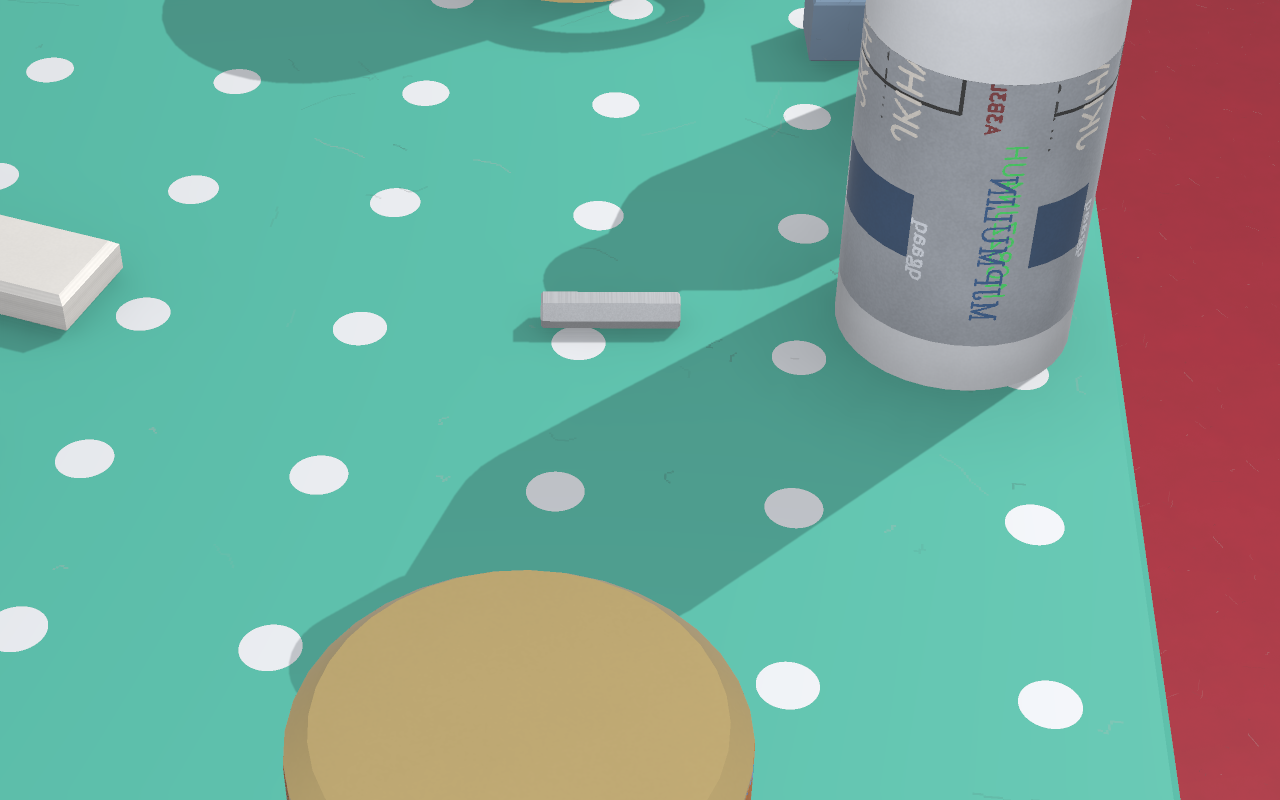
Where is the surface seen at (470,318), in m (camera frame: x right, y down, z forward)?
(-0.046, -0.022, 0.601)

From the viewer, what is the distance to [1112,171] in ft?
7.537

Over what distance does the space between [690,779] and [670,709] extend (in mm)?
14

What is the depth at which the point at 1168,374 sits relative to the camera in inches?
80.47

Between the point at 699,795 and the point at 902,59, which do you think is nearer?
the point at 699,795

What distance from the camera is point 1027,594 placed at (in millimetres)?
525

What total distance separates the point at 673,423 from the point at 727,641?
78 millimetres

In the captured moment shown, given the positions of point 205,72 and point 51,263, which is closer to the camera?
point 51,263

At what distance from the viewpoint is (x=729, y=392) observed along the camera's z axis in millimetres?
579

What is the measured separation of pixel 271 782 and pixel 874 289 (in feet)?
0.672

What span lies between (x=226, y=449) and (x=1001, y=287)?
0.200 meters

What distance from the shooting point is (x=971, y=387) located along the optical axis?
22.90 inches

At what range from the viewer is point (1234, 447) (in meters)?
1.968

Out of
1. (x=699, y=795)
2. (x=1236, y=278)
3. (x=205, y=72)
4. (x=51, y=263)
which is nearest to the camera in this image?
(x=699, y=795)

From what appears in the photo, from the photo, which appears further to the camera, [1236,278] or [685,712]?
[1236,278]

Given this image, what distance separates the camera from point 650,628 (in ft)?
1.185

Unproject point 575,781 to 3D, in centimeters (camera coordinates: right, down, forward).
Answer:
(-1.0, 5.8, 33.6)

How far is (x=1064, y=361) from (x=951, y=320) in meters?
0.043

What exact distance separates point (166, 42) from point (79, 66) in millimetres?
29

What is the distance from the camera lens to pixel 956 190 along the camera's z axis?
54.3 cm

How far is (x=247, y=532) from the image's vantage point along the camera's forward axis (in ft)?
1.754

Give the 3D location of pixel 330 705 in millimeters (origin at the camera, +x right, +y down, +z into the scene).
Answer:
(-49, 48, 347)

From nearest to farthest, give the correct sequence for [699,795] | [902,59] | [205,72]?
[699,795]
[902,59]
[205,72]
